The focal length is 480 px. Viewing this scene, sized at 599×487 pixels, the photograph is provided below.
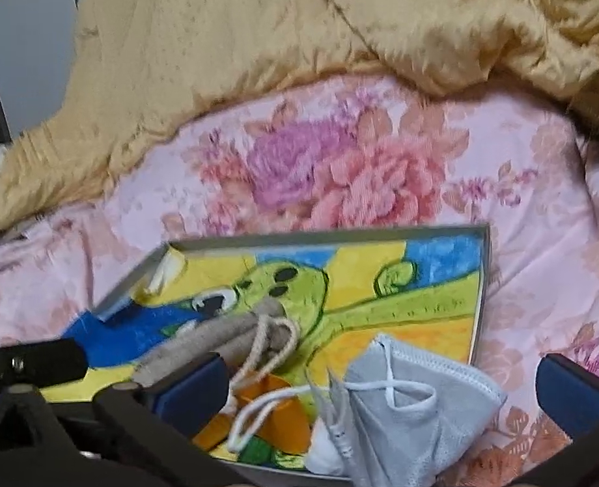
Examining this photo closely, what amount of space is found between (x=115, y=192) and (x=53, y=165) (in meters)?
0.178

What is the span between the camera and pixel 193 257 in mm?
525

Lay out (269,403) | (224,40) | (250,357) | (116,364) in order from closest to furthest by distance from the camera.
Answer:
(269,403)
(250,357)
(116,364)
(224,40)

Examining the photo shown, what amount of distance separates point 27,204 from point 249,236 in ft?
1.377

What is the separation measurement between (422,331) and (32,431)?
297mm

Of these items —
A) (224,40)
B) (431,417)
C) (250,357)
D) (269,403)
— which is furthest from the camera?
(224,40)

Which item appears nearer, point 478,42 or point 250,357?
point 250,357

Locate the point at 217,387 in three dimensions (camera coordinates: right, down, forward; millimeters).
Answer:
(-22, 37, 123)

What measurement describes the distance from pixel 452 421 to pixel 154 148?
0.618 meters

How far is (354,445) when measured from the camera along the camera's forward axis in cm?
17.0

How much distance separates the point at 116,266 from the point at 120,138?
29.1cm

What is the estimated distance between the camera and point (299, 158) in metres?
0.547

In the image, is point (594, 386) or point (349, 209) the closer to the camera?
point (594, 386)

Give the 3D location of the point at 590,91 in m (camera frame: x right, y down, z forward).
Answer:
(0.253, -0.138, 0.358)

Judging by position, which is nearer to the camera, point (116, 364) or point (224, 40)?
point (116, 364)

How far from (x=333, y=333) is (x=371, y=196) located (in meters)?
0.180

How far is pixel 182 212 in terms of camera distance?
22.52 inches

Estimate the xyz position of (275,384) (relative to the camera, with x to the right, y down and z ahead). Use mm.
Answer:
(-16, 83, 279)

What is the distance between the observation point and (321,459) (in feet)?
0.775

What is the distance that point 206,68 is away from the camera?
2.209ft

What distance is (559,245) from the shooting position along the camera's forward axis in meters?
0.370

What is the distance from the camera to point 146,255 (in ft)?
1.806

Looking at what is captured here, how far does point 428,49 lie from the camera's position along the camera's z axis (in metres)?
0.464
